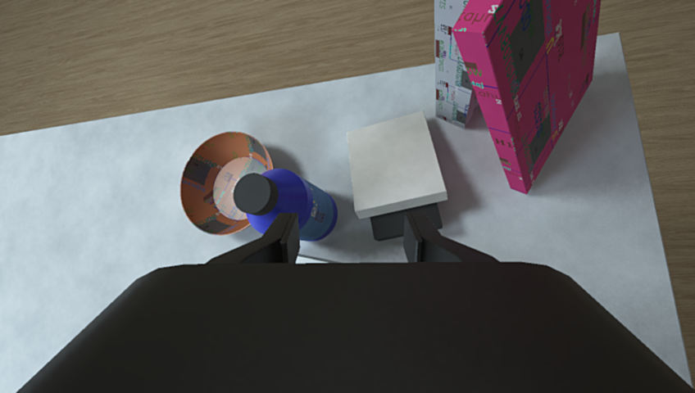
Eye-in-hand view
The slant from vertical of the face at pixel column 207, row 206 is 39°.
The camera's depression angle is 72°.
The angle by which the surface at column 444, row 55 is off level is 90°.
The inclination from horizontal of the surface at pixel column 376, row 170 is 19°.
